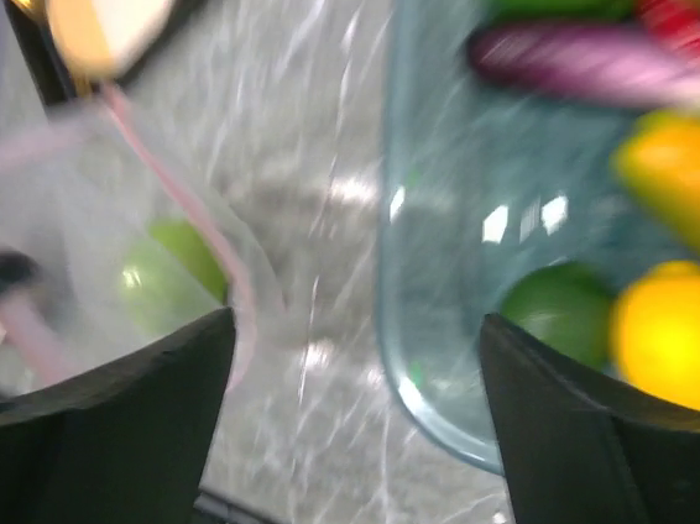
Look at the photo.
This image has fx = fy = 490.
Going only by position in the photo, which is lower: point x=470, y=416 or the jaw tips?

point x=470, y=416

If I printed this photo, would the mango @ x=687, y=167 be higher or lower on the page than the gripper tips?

higher

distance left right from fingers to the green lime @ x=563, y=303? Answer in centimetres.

right by 11.1 cm

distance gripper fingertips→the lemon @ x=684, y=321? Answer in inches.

approximately 7.6 in

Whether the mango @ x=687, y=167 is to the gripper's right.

yes

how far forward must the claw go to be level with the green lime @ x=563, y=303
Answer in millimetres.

approximately 74 mm

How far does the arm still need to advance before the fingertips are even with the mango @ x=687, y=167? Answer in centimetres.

approximately 10.9 cm

